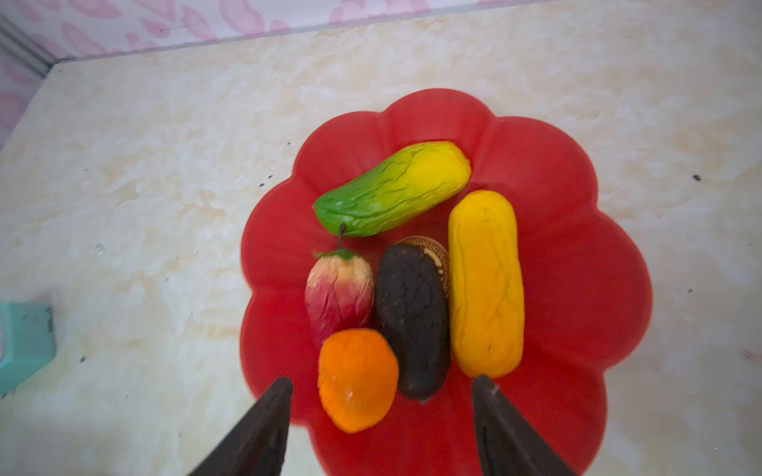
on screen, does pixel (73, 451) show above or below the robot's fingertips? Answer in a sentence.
Pixel (73, 451) appears below the robot's fingertips in the picture.
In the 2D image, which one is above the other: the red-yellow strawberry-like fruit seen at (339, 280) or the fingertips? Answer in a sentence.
The red-yellow strawberry-like fruit seen at (339, 280) appears above the fingertips in the 2D image.
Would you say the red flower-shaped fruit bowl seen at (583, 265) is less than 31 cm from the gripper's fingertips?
Yes.
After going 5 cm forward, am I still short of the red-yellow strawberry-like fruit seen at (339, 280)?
Yes.
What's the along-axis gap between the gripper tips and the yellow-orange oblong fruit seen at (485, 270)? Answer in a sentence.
The forward offset of the yellow-orange oblong fruit seen at (485, 270) from the gripper's fingertips along the gripper's pointing direction is 8.0 cm.
